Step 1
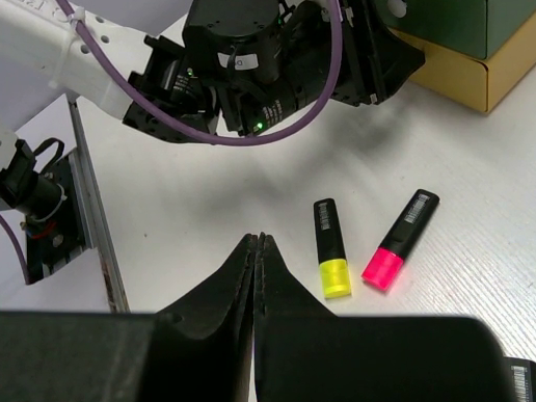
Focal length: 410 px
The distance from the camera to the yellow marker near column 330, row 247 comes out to 39.8 cm.
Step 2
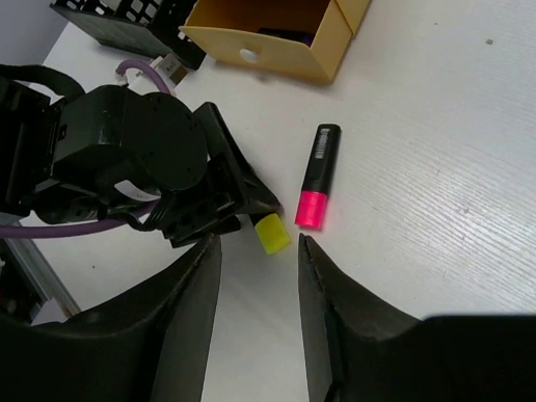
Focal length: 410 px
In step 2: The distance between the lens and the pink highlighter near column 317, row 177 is 38.9 cm.
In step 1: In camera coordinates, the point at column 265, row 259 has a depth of 11.7 cm.
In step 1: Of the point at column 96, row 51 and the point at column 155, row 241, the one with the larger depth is the point at column 155, row 241.
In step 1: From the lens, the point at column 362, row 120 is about 47.8 cm away.
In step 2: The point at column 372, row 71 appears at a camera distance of 41.0 cm.
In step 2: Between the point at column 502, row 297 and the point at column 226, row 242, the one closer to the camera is the point at column 502, row 297.
